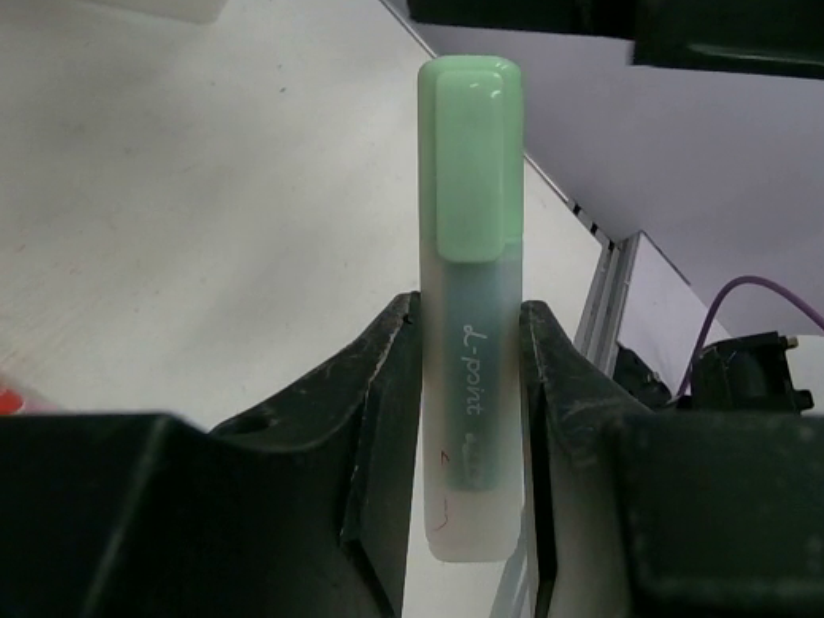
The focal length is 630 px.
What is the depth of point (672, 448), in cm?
3.3
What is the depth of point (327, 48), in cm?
48.9
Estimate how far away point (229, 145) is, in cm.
37.5
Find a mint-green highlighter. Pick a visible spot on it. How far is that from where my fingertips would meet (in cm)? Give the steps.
Where the fingertips would meet: pixel (473, 313), depth ~ 14.9 cm
Mint-green highlighter: pixel (470, 94), depth ~ 13.2 cm
Forward = object depth - fingertip depth = 13.2 - 14.9 = -1.7 cm
Right of the fingertips ~ 0.0 cm
Down from the fingertips ~ -4.8 cm
Straight-line distance = sqrt(forward**2 + right**2 + down**2) = sqrt((-1.7)**2 + 0.0**2 + (-4.8)**2) = 5.1 cm
